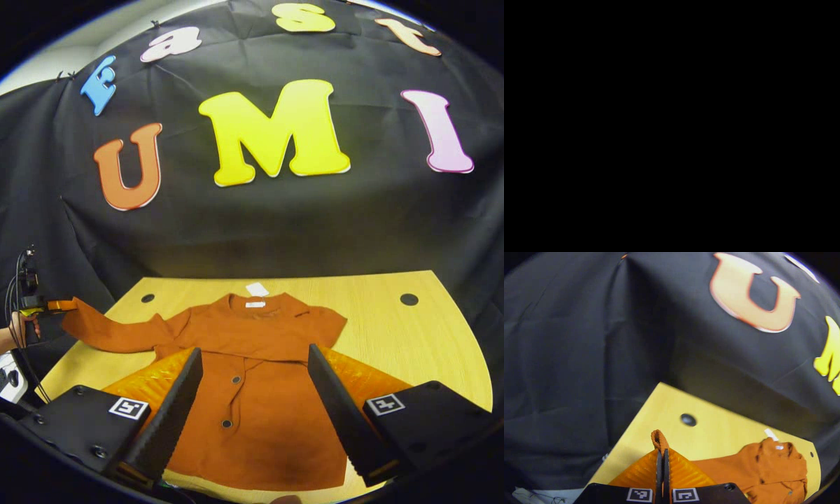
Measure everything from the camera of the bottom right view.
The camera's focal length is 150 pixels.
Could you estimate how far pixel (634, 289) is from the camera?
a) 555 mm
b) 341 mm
b

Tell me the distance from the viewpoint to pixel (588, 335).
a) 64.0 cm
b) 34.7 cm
b

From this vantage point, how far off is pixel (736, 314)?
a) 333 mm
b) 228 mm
a

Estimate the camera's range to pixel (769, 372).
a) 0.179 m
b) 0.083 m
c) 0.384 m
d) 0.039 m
c

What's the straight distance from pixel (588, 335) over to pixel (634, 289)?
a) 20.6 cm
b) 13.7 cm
a

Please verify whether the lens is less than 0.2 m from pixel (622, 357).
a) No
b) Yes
a

